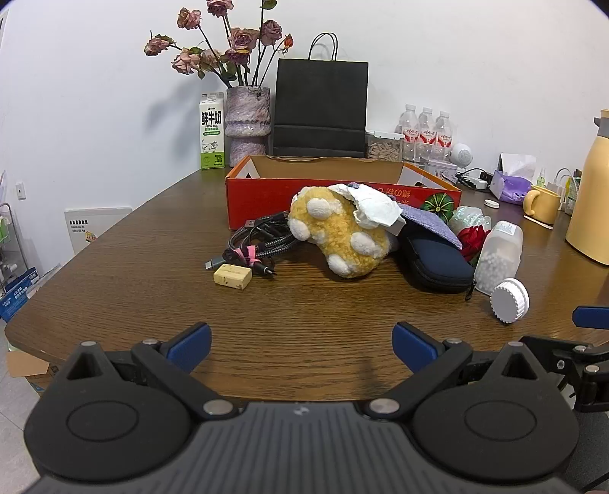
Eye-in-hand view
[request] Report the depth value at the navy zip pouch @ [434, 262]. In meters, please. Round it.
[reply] 0.26m.
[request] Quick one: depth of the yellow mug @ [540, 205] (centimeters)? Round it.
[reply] 52cm.
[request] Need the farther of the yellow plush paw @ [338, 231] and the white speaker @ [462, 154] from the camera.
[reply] The white speaker.
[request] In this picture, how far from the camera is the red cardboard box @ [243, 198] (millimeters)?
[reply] 340mm.
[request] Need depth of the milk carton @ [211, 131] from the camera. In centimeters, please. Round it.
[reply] 75cm.
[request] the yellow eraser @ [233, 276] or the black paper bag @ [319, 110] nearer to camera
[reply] The yellow eraser.
